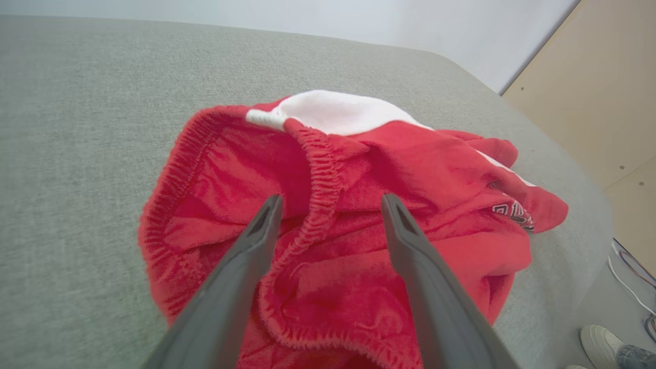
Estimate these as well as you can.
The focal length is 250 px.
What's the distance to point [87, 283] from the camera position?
Measured from the camera, point [87, 283] is 4.1 inches away.
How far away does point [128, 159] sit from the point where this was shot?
The range from the camera to point [128, 159] is 5.6 inches.
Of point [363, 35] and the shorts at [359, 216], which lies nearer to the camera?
In the depth comparison of point [363, 35] and the shorts at [359, 216], the closer one is the shorts at [359, 216].
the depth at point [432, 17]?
The distance from the camera to point [432, 17] is 25.6 inches.
